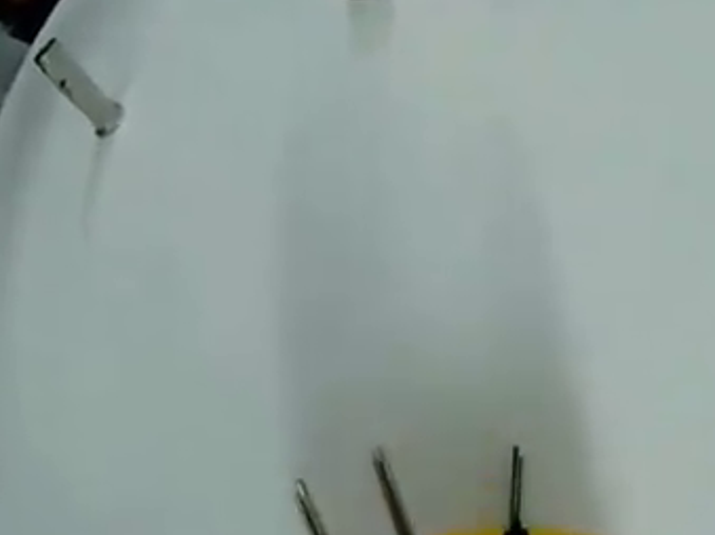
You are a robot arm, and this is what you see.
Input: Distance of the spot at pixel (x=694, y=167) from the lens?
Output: about 13 centimeters
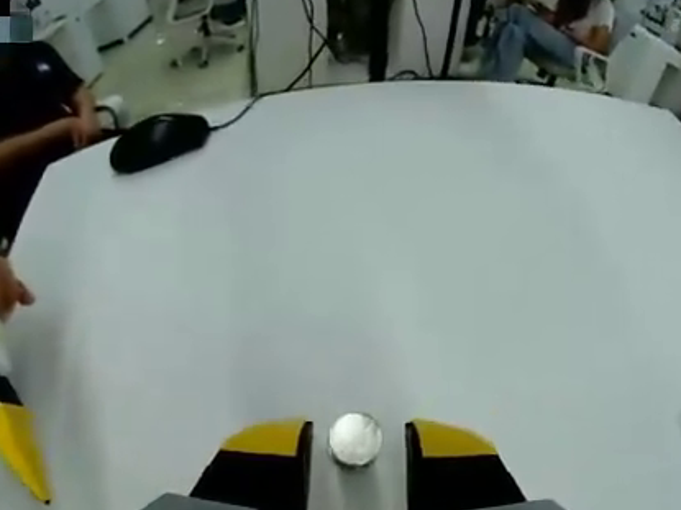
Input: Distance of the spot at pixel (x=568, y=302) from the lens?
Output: about 21 centimeters
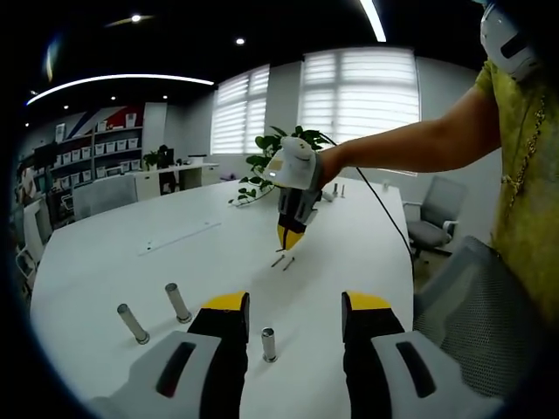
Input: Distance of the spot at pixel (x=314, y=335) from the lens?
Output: about 21 centimeters
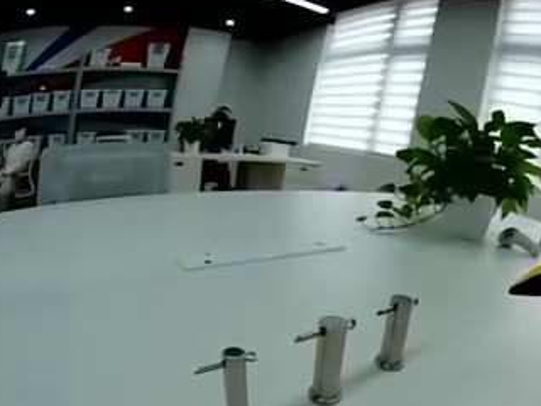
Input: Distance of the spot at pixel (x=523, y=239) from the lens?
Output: about 76 centimeters
